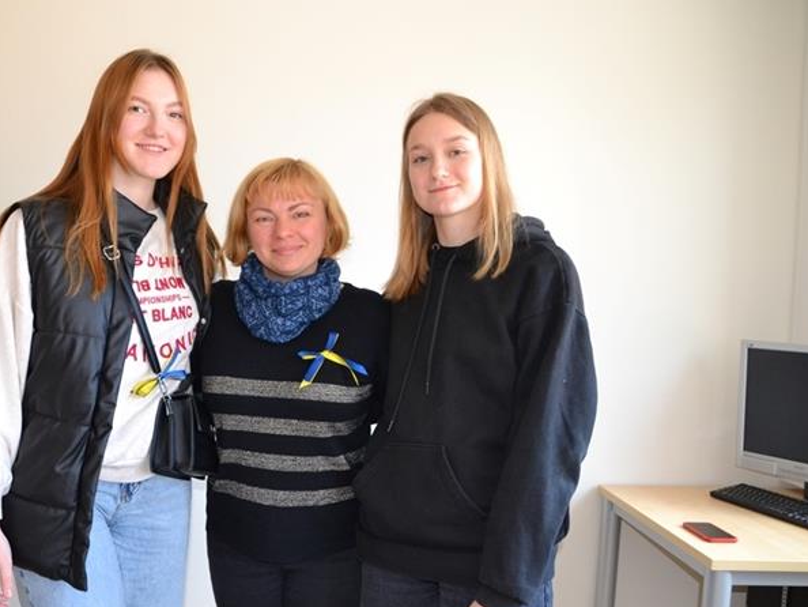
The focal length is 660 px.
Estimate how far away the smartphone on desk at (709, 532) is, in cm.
181.2
